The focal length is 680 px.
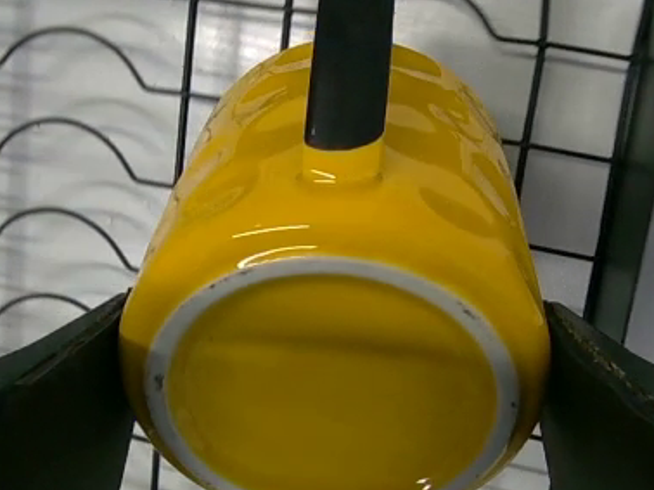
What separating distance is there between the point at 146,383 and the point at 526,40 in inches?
7.51

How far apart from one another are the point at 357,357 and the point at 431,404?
0.054 feet

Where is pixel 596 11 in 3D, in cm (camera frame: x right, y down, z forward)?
(10.1, -8.7, 24.5)

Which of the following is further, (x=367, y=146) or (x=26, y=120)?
(x=26, y=120)

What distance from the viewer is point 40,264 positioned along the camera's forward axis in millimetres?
308

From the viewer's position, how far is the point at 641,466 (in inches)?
3.44

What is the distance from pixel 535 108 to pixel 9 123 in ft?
0.73

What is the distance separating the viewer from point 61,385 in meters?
0.11

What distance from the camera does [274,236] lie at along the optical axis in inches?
4.14

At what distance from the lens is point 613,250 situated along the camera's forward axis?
0.752ft

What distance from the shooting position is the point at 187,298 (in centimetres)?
11.0

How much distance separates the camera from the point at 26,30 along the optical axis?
0.29m

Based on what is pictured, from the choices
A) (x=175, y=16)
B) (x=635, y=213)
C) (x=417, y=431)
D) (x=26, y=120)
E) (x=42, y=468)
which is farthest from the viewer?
(x=26, y=120)

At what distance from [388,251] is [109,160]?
0.715 ft

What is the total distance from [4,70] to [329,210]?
24.5cm

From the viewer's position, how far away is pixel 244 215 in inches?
4.27

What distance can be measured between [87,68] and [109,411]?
203 mm

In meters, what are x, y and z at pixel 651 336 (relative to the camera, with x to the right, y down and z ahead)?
(0.129, 0.036, 0.262)

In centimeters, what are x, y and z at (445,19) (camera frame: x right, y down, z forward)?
(4.6, -8.6, 25.6)

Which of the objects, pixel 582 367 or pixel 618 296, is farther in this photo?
pixel 618 296

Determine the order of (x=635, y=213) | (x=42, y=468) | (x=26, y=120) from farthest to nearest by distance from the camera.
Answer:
1. (x=26, y=120)
2. (x=635, y=213)
3. (x=42, y=468)

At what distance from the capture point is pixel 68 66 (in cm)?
29.0

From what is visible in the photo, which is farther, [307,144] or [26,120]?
[26,120]
